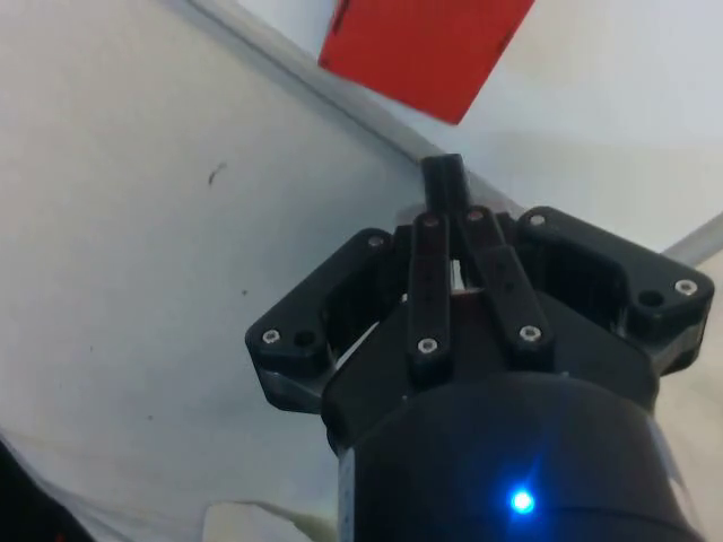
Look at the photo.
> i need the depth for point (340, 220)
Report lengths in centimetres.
33.6 centimetres
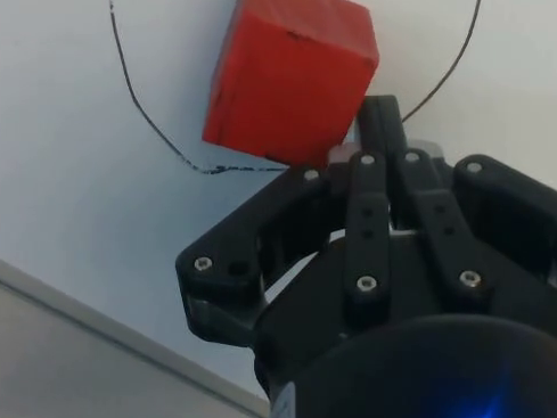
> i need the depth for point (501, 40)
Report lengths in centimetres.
28.4 centimetres
